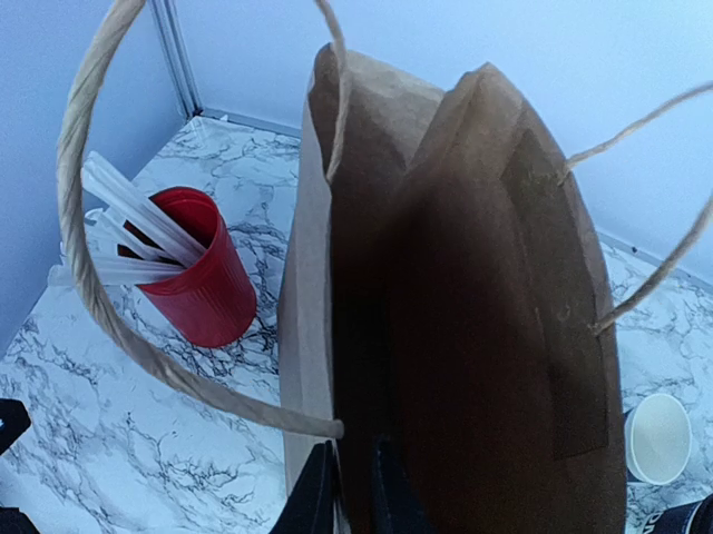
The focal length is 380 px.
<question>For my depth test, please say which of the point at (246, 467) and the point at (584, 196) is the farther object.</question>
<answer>point at (584, 196)</answer>
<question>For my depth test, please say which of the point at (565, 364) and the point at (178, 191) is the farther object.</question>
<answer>point at (178, 191)</answer>
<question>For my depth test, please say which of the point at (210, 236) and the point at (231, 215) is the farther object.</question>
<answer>point at (231, 215)</answer>
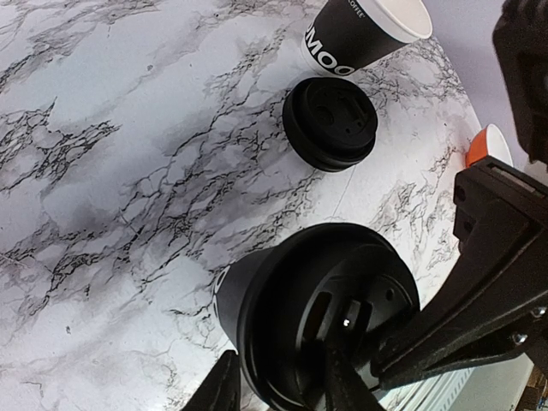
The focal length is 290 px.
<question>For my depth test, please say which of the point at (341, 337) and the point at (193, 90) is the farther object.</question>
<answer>point at (193, 90)</answer>
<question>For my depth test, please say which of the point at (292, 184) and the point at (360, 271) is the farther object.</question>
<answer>point at (292, 184)</answer>
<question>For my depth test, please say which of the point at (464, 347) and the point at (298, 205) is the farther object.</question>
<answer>point at (298, 205)</answer>
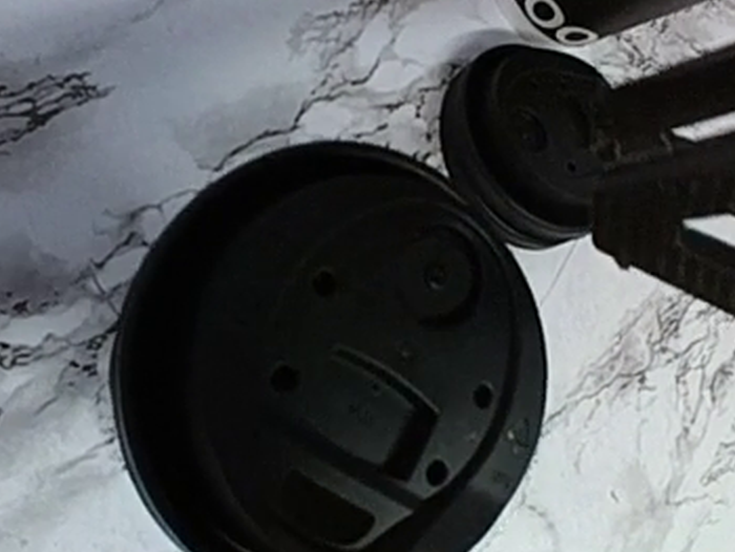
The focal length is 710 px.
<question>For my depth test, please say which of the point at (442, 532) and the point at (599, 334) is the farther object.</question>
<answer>point at (599, 334)</answer>
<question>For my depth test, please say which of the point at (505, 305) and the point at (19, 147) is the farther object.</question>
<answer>point at (19, 147)</answer>
